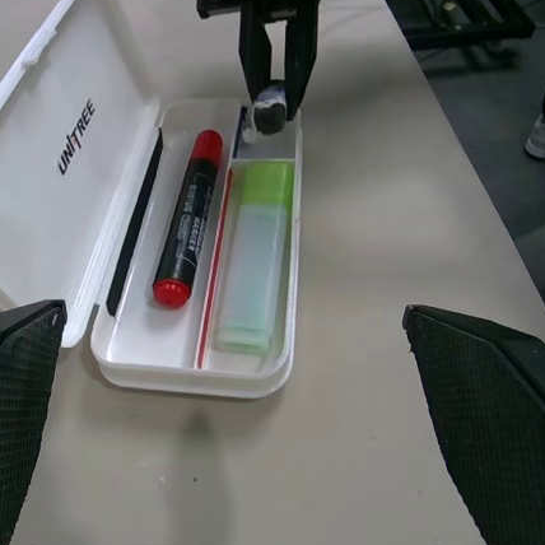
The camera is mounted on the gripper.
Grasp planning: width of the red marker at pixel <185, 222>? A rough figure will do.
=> Roughly 18 mm
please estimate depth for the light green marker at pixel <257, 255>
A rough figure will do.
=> Roughly 251 mm
